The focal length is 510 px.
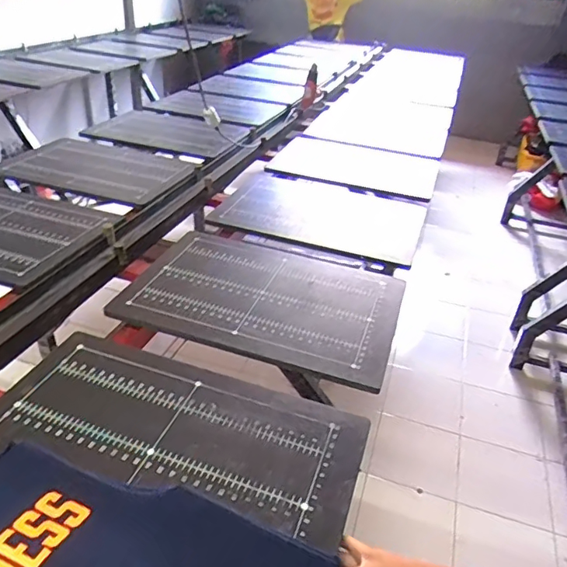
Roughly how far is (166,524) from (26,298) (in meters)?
0.65

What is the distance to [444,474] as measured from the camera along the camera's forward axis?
2062 mm

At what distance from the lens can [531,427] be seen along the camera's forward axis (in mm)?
2122

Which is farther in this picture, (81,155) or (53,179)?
(81,155)

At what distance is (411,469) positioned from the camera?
2092 millimetres

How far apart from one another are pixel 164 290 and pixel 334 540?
69.2 centimetres

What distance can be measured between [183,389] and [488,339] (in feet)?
7.12

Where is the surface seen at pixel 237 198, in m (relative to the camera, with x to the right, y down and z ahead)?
(-0.151, -0.278, 1.662)

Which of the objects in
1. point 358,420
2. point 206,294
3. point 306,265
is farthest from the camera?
point 306,265

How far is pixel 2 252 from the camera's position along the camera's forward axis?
1303 millimetres

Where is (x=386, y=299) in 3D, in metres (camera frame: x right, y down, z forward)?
(0.249, 0.039, 1.231)

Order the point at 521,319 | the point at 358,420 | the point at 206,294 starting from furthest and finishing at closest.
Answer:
the point at 521,319 → the point at 206,294 → the point at 358,420

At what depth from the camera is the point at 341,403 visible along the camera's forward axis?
219.5 cm

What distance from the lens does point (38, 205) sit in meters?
1.58

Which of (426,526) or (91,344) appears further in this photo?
(426,526)

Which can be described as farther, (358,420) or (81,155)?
(81,155)

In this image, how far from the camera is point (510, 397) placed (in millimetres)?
2241

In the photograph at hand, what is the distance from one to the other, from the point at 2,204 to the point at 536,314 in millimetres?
2464

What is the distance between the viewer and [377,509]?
5.670ft

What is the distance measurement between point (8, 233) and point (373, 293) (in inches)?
39.33

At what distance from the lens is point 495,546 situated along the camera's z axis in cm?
165.3

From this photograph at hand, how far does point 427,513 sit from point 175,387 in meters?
1.22

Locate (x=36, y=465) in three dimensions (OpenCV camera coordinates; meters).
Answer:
(-0.360, 0.266, 0.743)
